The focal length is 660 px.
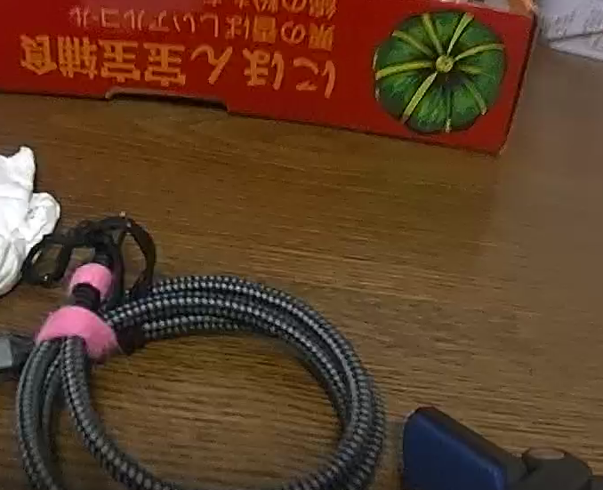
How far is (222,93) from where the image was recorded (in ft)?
0.972

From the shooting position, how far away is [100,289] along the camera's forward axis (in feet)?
0.552

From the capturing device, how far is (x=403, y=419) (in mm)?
170

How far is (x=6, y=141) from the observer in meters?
0.268

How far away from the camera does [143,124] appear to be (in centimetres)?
29.1

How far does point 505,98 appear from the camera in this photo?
281 mm

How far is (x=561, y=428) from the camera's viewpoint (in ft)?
0.565

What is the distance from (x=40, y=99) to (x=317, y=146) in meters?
0.140

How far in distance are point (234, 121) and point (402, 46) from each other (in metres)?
0.084

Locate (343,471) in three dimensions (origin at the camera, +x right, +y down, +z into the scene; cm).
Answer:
(1.0, 4.9, 13.8)

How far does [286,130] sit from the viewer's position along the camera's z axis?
0.297 metres

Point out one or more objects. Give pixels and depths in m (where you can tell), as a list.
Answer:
- wooden table (590,282): 0.228 m
- red cardboard box (190,42): 0.282 m
- tin (599,15): 0.443 m
- coiled grey braided cable (208,415)

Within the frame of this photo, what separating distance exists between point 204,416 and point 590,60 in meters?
0.425

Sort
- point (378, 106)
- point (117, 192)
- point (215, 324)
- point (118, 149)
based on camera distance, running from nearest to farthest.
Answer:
point (215, 324), point (117, 192), point (118, 149), point (378, 106)

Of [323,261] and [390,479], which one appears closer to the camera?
[390,479]

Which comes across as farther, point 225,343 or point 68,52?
point 68,52

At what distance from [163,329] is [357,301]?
63 mm

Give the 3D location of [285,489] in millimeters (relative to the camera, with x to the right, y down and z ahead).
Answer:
(-2, 50, 131)
